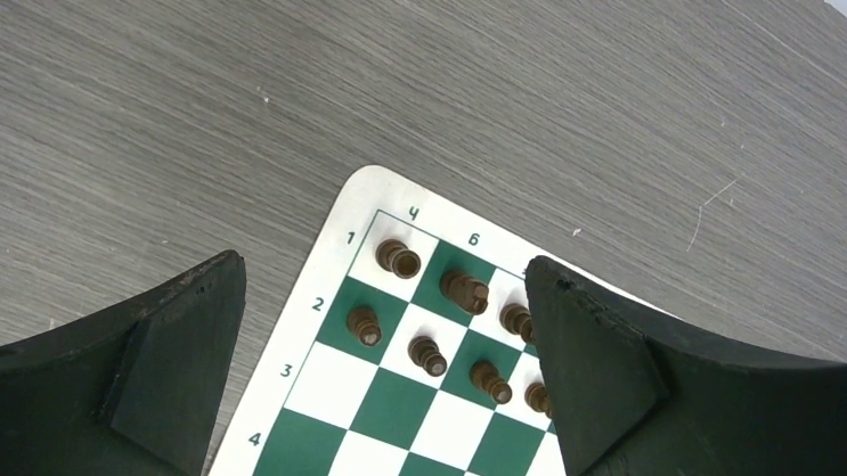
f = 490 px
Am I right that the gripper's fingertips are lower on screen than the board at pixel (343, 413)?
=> No.
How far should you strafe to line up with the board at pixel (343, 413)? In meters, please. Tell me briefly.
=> It's 0.023 m to the left.
